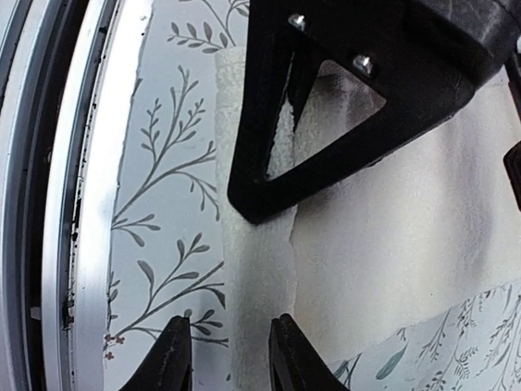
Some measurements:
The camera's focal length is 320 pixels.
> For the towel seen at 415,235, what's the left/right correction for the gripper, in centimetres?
9.7 cm to the right
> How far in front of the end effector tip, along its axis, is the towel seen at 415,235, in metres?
roughly 0.050 m
